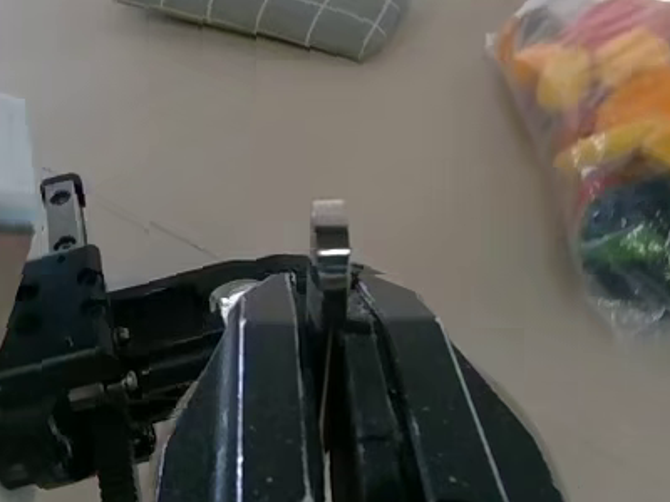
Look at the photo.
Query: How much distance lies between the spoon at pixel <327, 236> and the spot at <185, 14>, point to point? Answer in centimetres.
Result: 46.2 centimeters
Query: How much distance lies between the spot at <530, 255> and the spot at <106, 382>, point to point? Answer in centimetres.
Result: 22.7 centimeters
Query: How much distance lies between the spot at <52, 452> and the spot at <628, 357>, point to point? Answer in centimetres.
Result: 22.6 centimeters
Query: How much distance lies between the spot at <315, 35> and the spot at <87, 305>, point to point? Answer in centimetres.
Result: 35.2 centimeters
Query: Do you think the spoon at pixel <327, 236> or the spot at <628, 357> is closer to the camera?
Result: the spoon at pixel <327, 236>
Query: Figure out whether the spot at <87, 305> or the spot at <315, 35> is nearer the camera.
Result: the spot at <87, 305>
